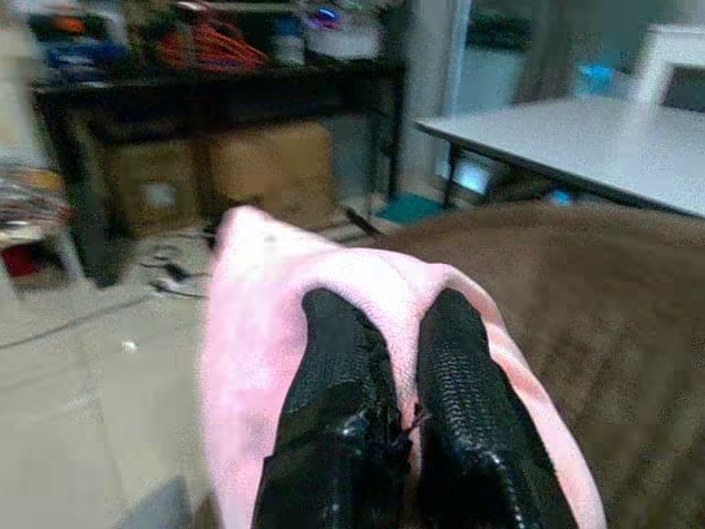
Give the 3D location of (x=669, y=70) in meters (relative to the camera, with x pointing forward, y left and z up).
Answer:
(1.059, -0.747, 0.456)

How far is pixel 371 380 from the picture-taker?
0.211ft

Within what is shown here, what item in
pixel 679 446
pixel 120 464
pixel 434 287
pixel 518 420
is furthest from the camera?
pixel 120 464

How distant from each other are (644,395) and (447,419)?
0.508 m

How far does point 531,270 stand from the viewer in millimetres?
544

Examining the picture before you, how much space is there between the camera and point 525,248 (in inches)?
21.79

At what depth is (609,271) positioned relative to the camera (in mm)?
504

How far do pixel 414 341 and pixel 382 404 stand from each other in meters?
0.015

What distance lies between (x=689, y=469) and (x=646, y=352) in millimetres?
111

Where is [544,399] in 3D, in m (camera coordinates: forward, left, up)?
(0.113, -0.048, -0.034)

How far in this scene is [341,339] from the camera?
0.071 metres

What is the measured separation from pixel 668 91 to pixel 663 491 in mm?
995

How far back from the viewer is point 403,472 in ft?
0.205

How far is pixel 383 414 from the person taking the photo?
62mm

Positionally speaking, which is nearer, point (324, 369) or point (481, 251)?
point (324, 369)

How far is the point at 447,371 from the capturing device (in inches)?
2.59

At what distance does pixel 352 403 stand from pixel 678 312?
0.519 metres

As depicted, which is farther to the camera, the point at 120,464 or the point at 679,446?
the point at 120,464

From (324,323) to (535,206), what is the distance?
22.75 inches

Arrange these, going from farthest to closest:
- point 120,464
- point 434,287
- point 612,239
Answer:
point 120,464, point 612,239, point 434,287

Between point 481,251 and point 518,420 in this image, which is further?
point 481,251

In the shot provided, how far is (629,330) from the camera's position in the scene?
48.0cm

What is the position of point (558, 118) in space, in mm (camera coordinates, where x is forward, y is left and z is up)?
(947, -433, 306)
